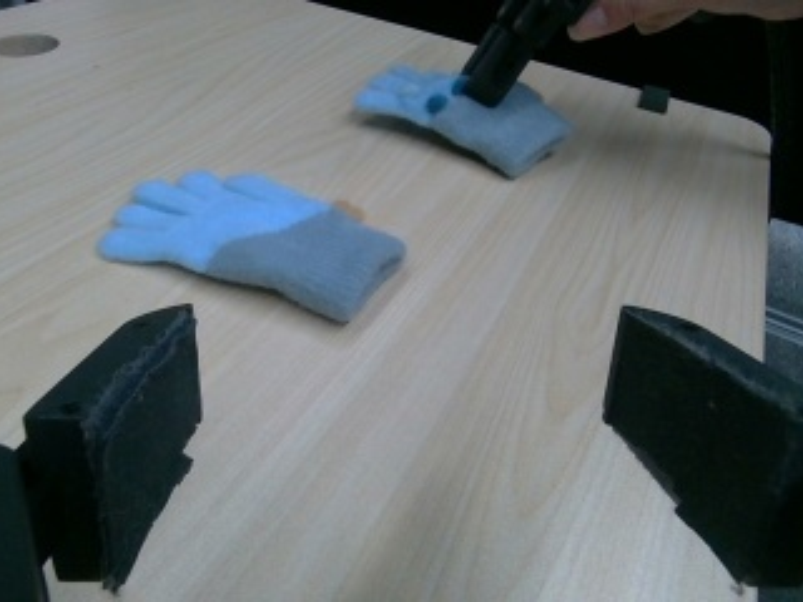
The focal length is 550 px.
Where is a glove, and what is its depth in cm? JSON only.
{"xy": [513, 131], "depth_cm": 31.8}
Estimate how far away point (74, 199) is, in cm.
27.4
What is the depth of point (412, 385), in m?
0.20
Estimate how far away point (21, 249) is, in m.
0.24
